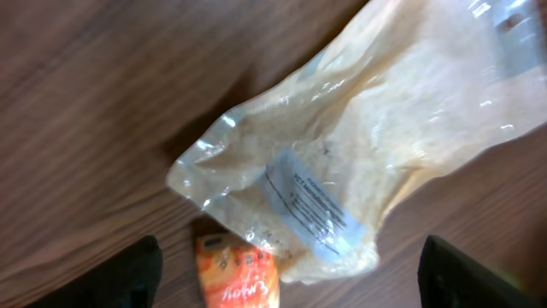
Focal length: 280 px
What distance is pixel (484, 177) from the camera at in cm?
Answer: 23.3 cm.
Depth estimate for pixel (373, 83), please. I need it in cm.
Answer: 17.2 cm.
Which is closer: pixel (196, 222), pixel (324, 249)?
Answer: Pixel (324, 249).
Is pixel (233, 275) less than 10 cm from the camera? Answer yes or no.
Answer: No.
